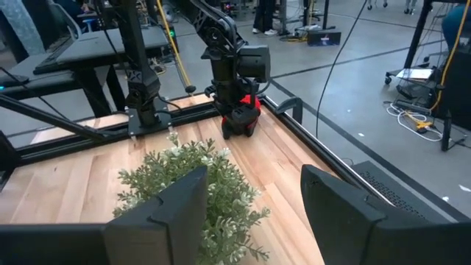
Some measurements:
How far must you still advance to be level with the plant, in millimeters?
88 mm

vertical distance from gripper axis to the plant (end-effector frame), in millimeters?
133 mm down

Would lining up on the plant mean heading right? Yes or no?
no

